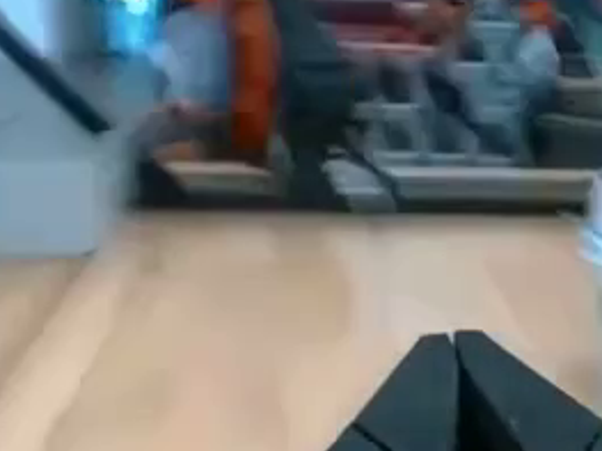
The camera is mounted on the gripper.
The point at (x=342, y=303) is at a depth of 55.8 cm.
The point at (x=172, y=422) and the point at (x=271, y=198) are 37.4 cm apart.
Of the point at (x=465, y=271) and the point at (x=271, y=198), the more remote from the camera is the point at (x=271, y=198).
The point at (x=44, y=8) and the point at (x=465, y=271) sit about 461.4 cm from each other.
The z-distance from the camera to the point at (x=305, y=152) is 76.0 cm.
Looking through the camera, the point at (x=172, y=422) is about 41.2 cm away.
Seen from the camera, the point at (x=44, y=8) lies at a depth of 469.0 cm.
